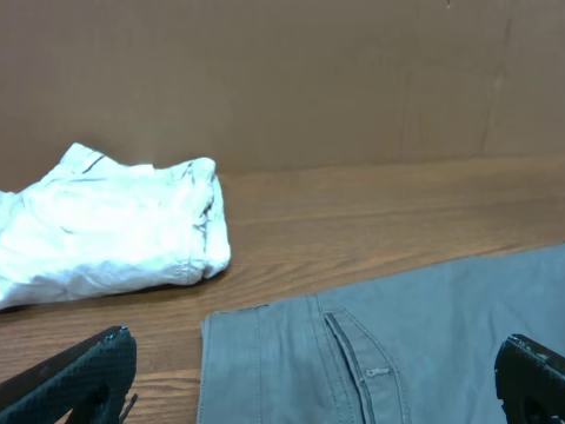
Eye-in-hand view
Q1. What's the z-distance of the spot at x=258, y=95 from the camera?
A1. 56.1 centimetres

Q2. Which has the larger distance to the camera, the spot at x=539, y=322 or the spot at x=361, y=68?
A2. the spot at x=361, y=68

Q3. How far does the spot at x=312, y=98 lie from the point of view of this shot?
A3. 56.5 centimetres

